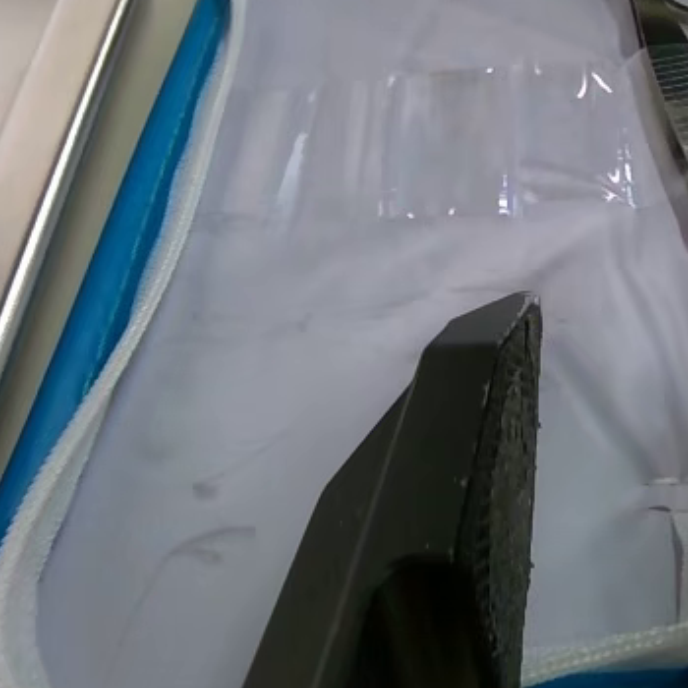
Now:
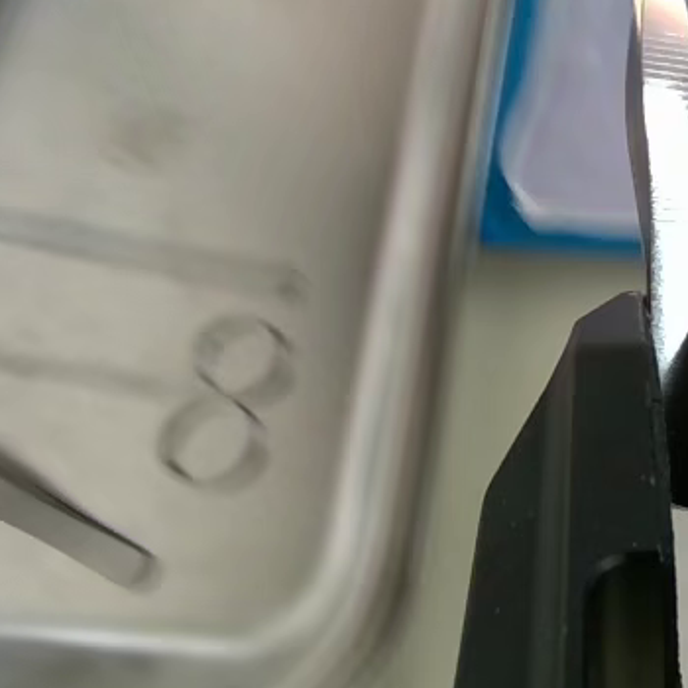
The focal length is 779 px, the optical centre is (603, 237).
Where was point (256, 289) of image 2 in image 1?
out of view
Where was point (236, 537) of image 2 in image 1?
out of view
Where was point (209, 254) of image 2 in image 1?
out of view
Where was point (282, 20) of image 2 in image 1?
out of view
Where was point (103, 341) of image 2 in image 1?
out of view
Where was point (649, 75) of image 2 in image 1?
moved
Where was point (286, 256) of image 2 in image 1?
out of view
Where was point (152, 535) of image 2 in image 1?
out of view
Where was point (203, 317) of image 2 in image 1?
out of view
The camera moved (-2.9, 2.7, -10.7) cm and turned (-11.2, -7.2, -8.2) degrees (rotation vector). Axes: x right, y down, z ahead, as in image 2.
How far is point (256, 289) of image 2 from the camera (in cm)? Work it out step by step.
Same point in image 1: out of view, so can't triangulate
Depth by eye ≈ 22.7 cm
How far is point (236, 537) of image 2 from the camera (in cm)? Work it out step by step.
Same point in image 1: out of view, so can't triangulate
Depth by eye ≈ 19.7 cm
